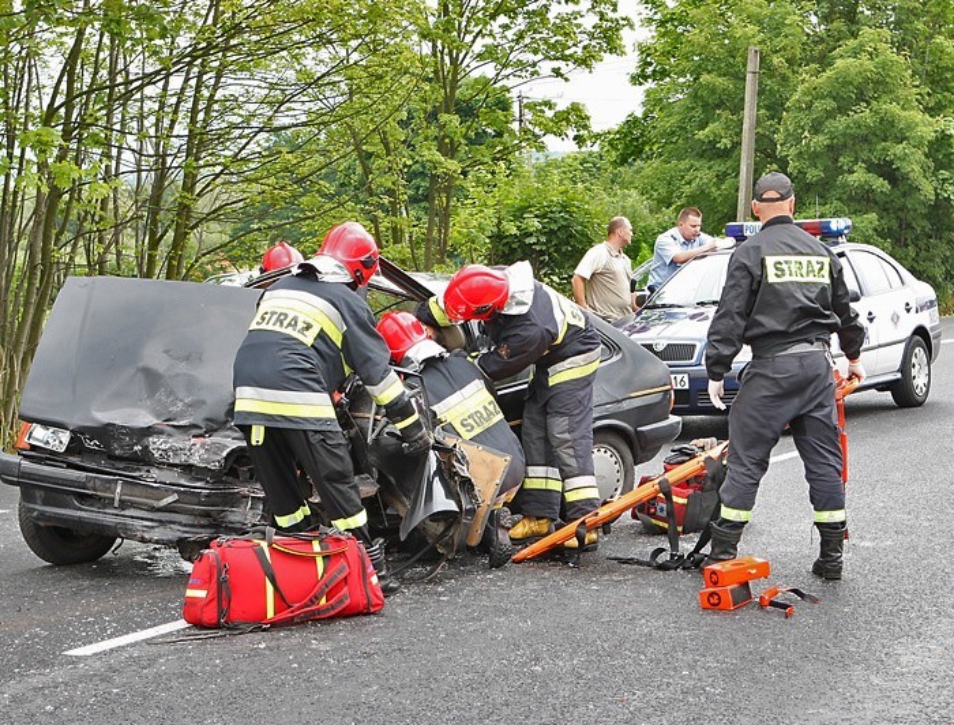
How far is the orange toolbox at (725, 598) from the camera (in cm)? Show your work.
Opposite edges: (698, 602), (751, 594)
Actual size: about 24.2 cm
Size in the image = sqrt((751 - 698)^2 + (602 - 594)^2) = 54 px
Focal length: about 1310 px
Depth = focal length * actual size / size in the image = 1310 * 24.2 / 54 = 587.1 cm
